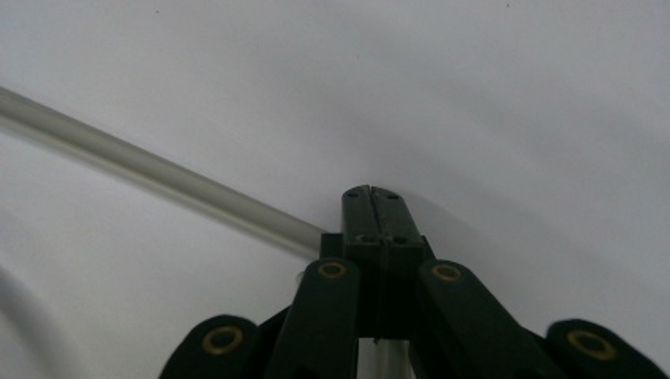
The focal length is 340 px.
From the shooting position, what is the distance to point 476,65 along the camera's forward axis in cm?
13.5

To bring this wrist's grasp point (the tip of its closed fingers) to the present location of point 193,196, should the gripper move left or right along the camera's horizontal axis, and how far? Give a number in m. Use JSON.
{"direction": "left", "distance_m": 0.050}

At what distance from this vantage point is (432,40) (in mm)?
136

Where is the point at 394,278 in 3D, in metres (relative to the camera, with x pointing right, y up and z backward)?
(0.013, -0.020, -0.077)

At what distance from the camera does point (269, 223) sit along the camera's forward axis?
10.2 centimetres

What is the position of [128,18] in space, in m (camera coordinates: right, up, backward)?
(-0.079, 0.066, -0.131)

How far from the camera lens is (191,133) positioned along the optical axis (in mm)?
124

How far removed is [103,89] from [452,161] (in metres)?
0.131

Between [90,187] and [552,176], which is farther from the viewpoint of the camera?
[552,176]

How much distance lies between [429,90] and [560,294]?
87 mm

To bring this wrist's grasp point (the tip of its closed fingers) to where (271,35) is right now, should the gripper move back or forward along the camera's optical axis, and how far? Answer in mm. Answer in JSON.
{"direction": "forward", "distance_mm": 21}

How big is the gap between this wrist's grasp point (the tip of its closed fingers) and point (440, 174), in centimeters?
3.5

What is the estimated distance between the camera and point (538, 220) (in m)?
0.123

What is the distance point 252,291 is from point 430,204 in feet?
0.221

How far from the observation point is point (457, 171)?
0.126 metres

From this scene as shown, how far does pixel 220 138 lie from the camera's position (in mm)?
124

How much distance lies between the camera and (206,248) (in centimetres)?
10.1

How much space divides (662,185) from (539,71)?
0.202 feet

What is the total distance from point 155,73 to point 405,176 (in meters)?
0.100

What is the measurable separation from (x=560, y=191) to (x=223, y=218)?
0.389ft

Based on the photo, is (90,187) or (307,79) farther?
(307,79)

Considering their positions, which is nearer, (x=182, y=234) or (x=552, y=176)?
(x=182, y=234)

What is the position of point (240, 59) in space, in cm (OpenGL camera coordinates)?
(-3.6, 4.9, -13.0)

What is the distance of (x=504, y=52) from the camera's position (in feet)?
0.447

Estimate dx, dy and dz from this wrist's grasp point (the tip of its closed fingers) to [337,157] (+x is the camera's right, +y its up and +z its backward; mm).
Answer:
(-8, 18, -12)
